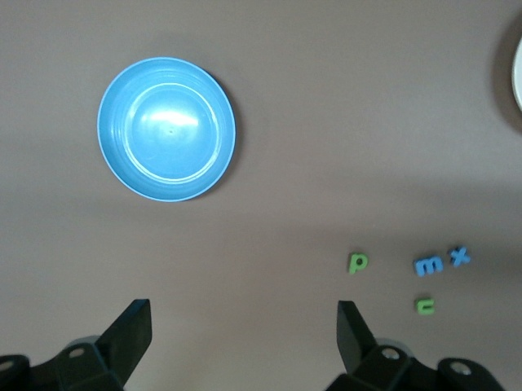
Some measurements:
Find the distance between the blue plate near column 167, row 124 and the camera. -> 45.6 cm.
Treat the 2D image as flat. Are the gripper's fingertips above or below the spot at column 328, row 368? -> Above.
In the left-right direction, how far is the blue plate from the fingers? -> Left by 12.9 cm.
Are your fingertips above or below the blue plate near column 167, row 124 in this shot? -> Below.
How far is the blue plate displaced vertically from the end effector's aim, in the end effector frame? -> Up by 14.4 cm.
